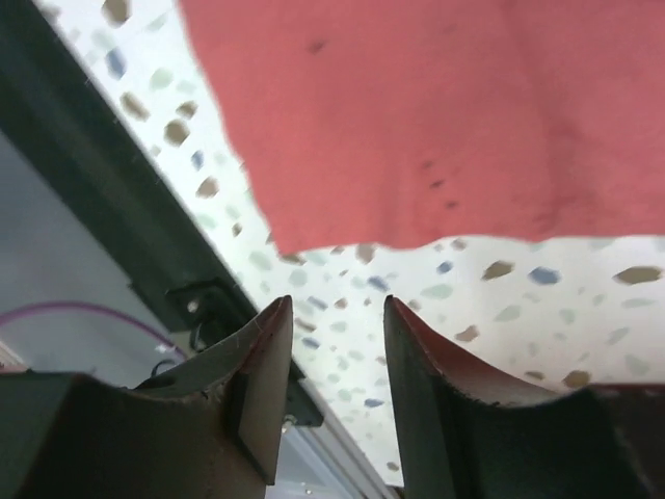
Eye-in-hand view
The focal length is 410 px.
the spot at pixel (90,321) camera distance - 460mm
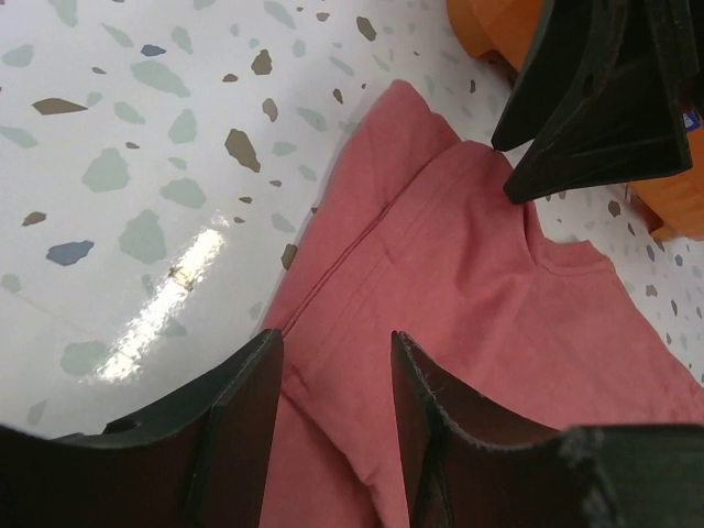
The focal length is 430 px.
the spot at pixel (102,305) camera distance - 168mm
